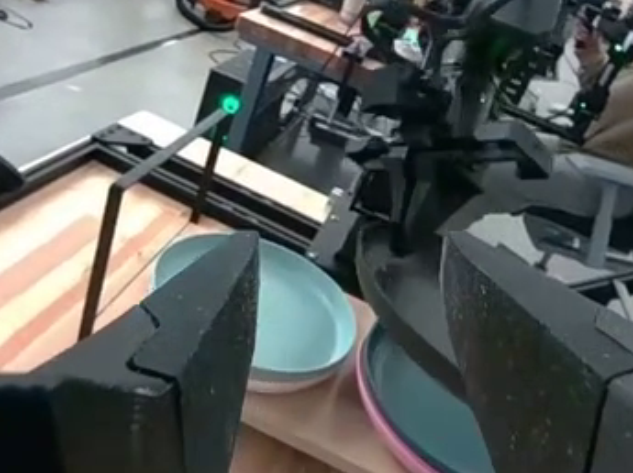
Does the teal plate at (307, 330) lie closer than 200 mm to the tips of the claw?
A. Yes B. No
B.
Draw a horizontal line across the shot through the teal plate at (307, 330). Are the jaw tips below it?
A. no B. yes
A.
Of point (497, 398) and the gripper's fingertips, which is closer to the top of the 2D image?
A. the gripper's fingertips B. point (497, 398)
A.
